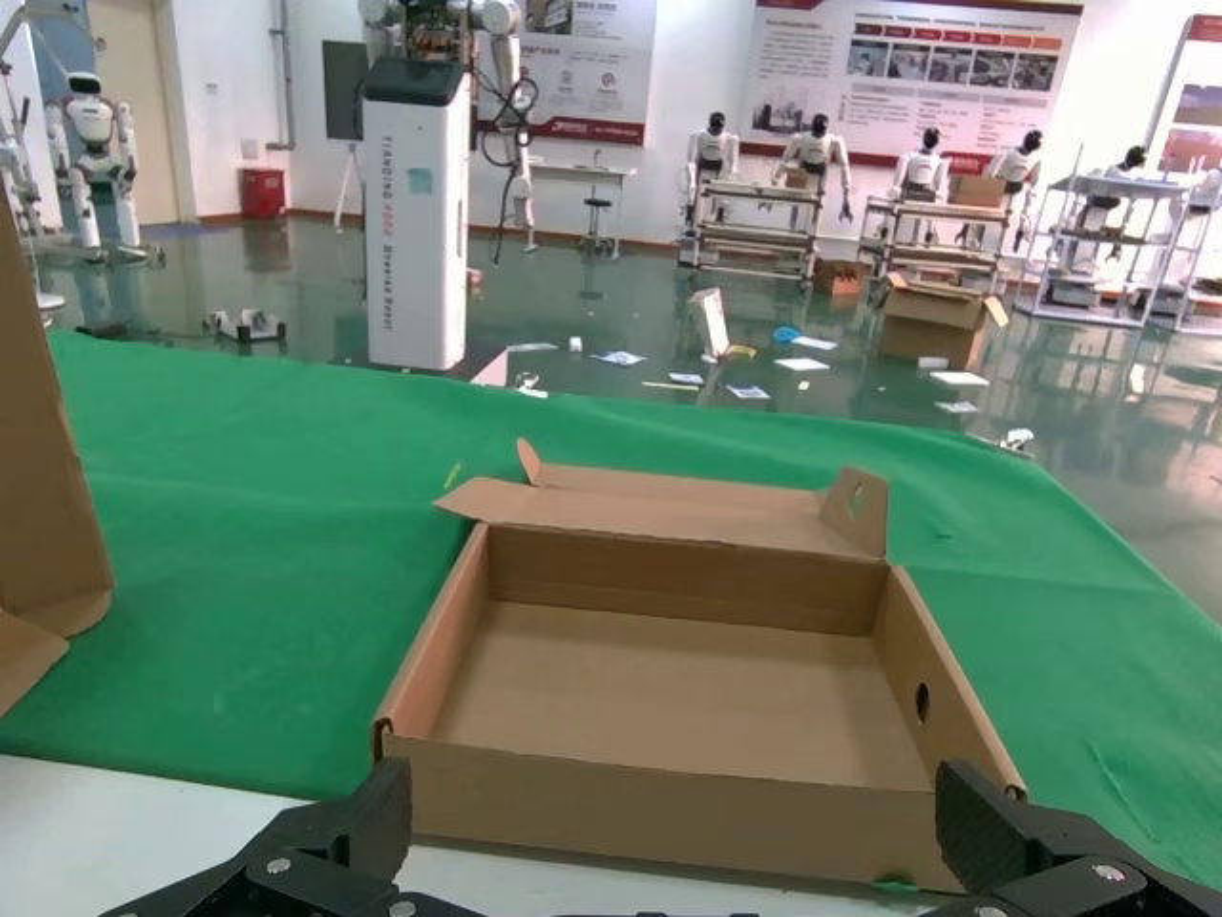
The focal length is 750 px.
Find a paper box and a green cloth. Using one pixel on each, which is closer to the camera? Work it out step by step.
Paper box: at (663, 669), depth: about 40.9 cm
Green cloth: at (264, 488), depth: about 57.3 cm
Depths: 40.9 < 57.3
Answer: paper box
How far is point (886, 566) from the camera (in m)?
0.438
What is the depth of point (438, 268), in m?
2.437
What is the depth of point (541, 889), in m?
0.283
